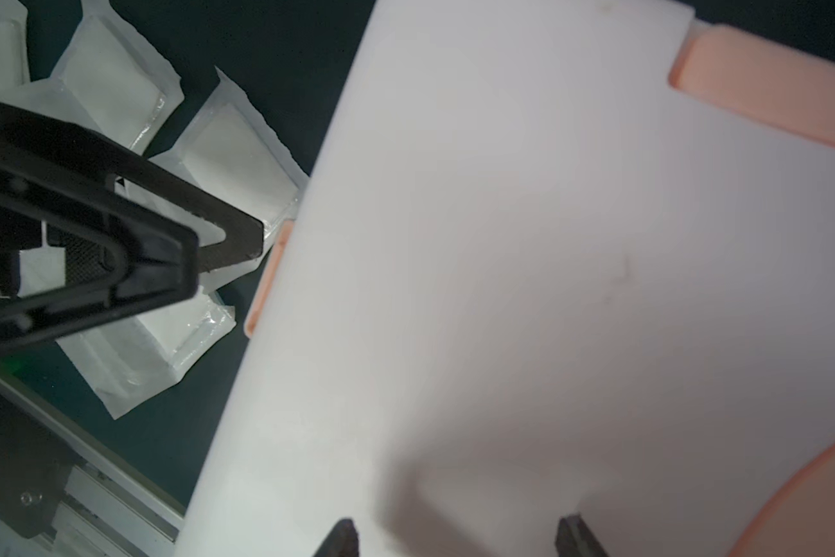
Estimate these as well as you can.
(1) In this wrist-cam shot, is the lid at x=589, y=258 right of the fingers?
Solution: Yes.
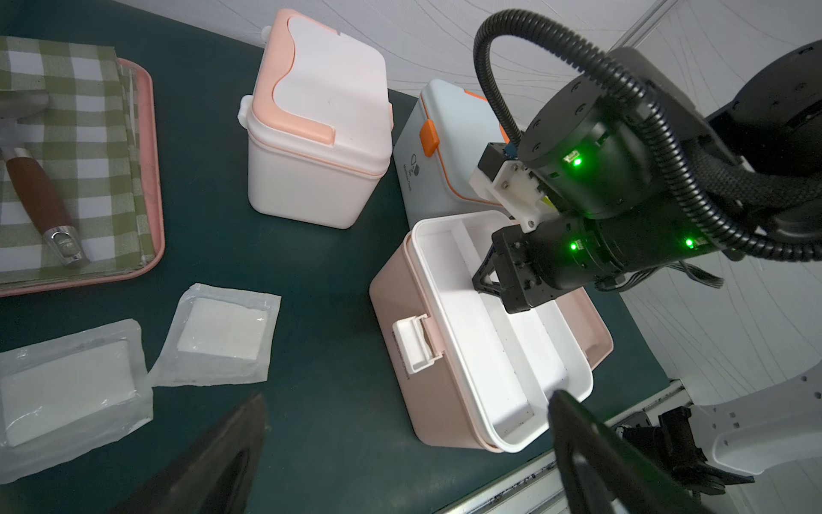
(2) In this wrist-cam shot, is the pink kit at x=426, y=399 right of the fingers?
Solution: Yes.
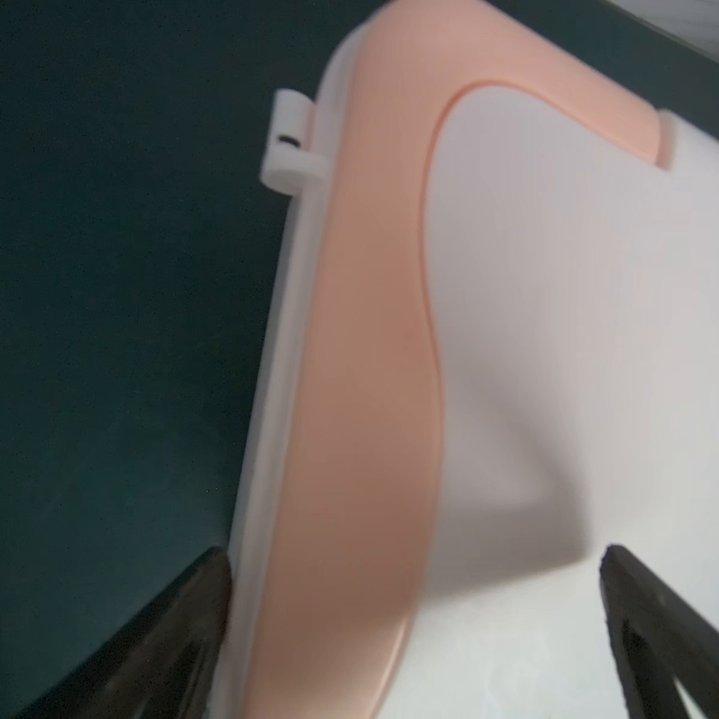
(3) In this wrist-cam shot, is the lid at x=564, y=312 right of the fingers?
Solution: Yes.
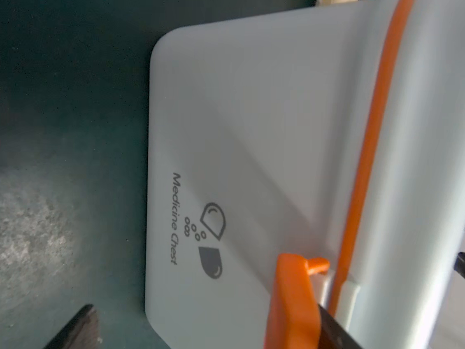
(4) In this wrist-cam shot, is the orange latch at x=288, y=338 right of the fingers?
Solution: Yes.
